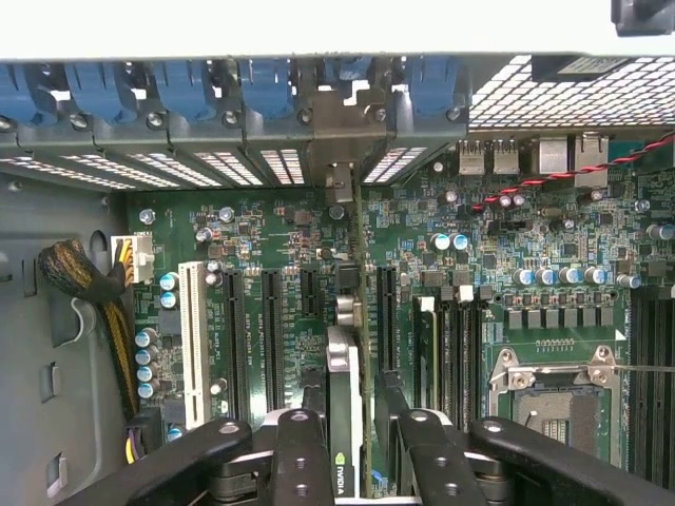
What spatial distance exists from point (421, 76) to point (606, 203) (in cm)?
18.3

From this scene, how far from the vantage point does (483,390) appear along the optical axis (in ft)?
0.751

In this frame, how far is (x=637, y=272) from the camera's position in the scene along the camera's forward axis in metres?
0.230

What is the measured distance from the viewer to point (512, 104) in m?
0.154

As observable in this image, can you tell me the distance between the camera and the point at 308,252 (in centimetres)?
22.3

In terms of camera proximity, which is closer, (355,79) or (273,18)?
(273,18)

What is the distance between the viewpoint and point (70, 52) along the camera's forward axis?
70 mm

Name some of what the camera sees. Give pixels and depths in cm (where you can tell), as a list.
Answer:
- gpu (345, 421)
- motherboard (547, 265): 22.8 cm

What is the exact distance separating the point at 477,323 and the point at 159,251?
0.174 m

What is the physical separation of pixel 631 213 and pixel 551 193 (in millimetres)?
48

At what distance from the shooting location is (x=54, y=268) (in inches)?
5.92

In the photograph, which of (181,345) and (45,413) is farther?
(181,345)

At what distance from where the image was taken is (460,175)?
0.724ft

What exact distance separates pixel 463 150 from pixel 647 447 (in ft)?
0.657

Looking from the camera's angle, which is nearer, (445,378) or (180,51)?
(180,51)

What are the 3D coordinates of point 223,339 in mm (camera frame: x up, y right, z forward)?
(-44, -61, 222)

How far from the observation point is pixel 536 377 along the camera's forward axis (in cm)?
22.9

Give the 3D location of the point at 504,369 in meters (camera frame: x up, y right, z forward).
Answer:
(-0.062, 0.093, 0.229)
